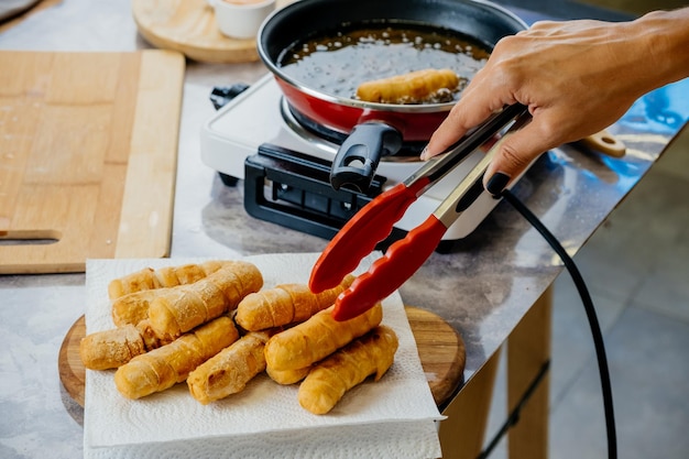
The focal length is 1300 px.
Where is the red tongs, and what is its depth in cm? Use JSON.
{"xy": [392, 212], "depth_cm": 91.3}
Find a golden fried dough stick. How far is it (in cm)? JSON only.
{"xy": [174, 359], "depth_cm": 89.5}
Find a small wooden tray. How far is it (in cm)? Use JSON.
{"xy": [420, 323], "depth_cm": 99.2}
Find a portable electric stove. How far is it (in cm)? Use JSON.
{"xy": [306, 168], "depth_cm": 105.9}
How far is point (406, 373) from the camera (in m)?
0.933
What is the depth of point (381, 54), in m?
1.173
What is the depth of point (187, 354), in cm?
90.3
